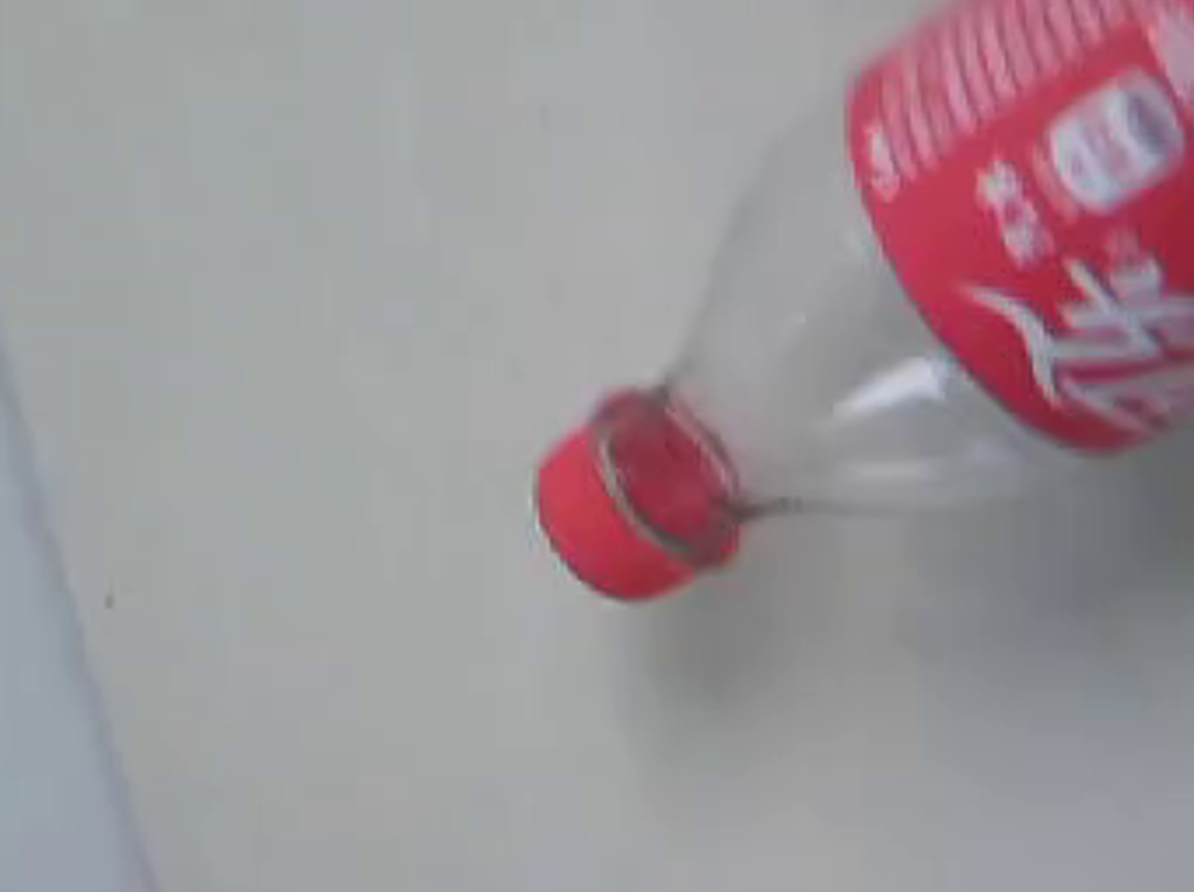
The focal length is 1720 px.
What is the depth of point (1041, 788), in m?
0.294
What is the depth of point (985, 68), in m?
0.191
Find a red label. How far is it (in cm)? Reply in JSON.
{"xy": [1108, 218], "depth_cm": 18.5}
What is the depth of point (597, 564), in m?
0.262
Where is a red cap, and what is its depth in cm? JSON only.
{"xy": [635, 494], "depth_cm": 25.6}
